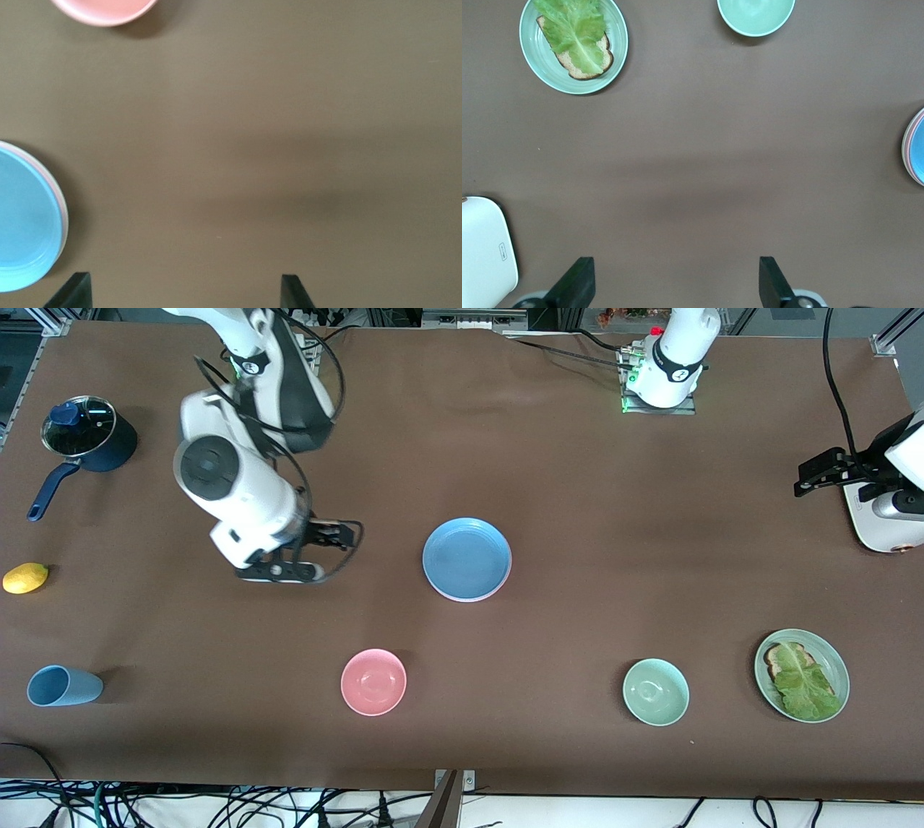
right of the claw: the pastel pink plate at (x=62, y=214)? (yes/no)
No
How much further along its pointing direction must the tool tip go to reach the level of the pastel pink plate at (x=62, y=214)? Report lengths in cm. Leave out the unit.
23.4
